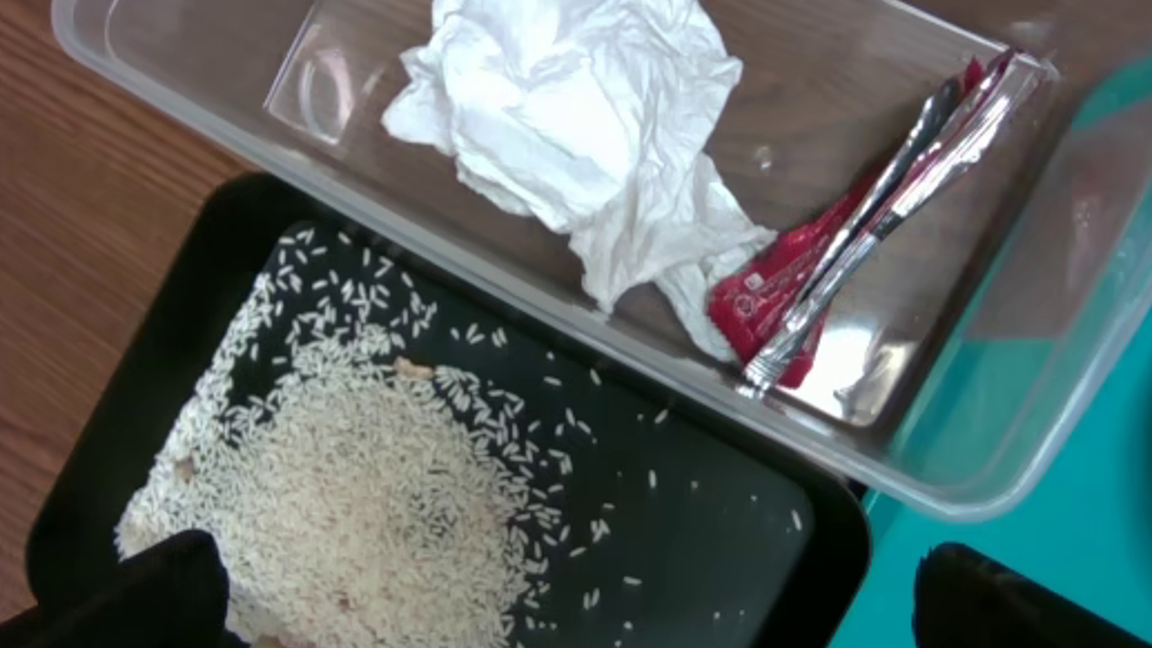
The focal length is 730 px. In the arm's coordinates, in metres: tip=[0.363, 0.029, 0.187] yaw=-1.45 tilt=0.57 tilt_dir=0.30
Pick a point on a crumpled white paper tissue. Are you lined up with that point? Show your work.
Crumpled white paper tissue: pixel (553, 96)
Going straight down, the gripper lands at: (629, 453)
Error right in the picture ≈ -0.026 m
Error up in the picture ≈ 0.132 m
Picture right, in the arm's axes = (cos(yaw), sin(yaw)) = (cos(-1.45), sin(-1.45)) = (0.121, -0.993)
Picture up, in the arm's axes = (-sin(yaw), cos(yaw)) = (0.993, 0.121)
Move = error right · picture right + error up · picture up = -0.026 · (0.121, -0.993) + 0.132 · (0.993, 0.121) = (0.128, 0.042) m
New position = tip + move = (0.363, 0.029) + (0.128, 0.042) = (0.491, 0.071) m
Distance to move = √(0.128² + 0.042²) = 0.135 m
Lined up (within 0.02 m)? 0.135 ≥ 0.02, so no
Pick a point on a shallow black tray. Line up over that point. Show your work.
Shallow black tray: pixel (727, 562)
Going straight down, the gripper lands at: (629, 453)
Error right in the picture ≈ 0.037 m
Error up in the picture ≈ -0.041 m
Picture right, in the arm's axes = (cos(yaw), sin(yaw)) = (cos(-1.45), sin(-1.45)) = (0.121, -0.993)
Picture up, in the arm's axes = (-sin(yaw), cos(yaw)) = (0.993, 0.121)
Move = error right · picture right + error up · picture up = 0.037 · (0.121, -0.993) + (-0.041) · (0.993, 0.121) = (-0.036, -0.042) m
New position = tip + move = (0.363, 0.029) + (-0.036, -0.042) = (0.327, -0.013) m
Distance to move = √((-0.036)² + (-0.042)²) = 0.055 m
Lined up before moving (within 0.02 m)? 0.055 ≥ 0.02, so no
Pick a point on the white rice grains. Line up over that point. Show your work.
White rice grains: pixel (373, 497)
Going straight down, the gripper lands at: (629, 453)
Error right in the picture ≈ -0.105 m
Error up in the picture ≈ -0.019 m
Picture right, in the arm's axes = (cos(yaw), sin(yaw)) = (cos(-1.45), sin(-1.45)) = (0.121, -0.993)
Picture up, in the arm's axes = (-sin(yaw), cos(yaw)) = (0.993, 0.121)
Move = error right · picture right + error up · picture up = -0.105 · (0.121, -0.993) + (-0.019) · (0.993, 0.121) = (-0.032, 0.102) m
New position = tip + move = (0.363, 0.029) + (-0.032, 0.102) = (0.331, 0.131) m
Distance to move = √((-0.032)² + 0.102²) = 0.107 m
Lined up before moving (within 0.02 m)? 0.107 ≥ 0.02, so no
